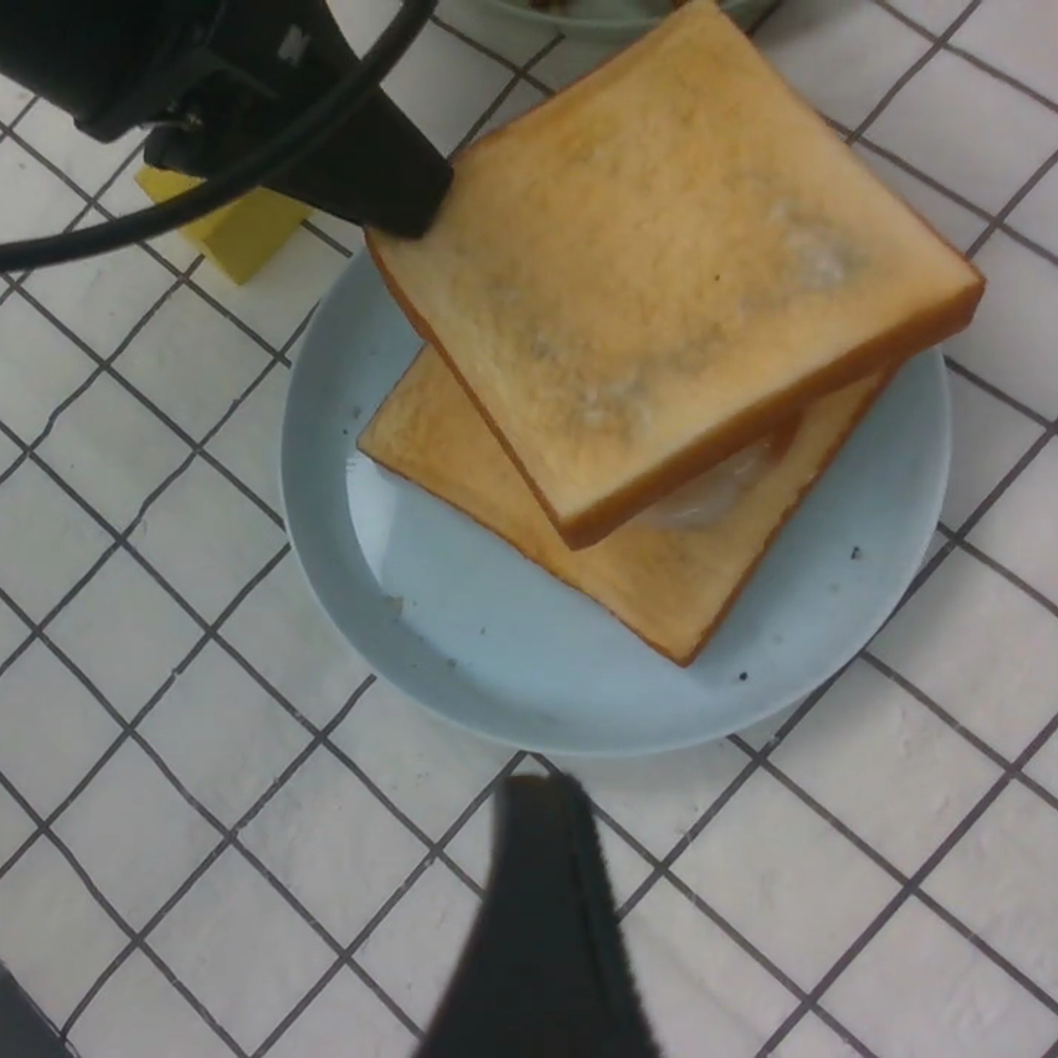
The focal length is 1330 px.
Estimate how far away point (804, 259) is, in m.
0.340
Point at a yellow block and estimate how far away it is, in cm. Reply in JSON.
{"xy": [240, 232], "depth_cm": 43.0}
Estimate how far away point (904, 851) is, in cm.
34.3
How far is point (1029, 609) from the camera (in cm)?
35.2
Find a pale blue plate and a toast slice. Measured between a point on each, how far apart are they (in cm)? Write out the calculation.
Pale blue plate: pixel (488, 641), depth ≈ 39.2 cm
Toast slice: pixel (670, 269), depth ≈ 35.1 cm
Gap in the image plane ≈ 11.0 cm
Depth gap = 39.2 - 35.1 = 4.1 cm
Total distance = sqrt(gap in the image plane^2 + depth gap^2) = sqrt(11.0^2 + 4.1^2) = 11.7 cm
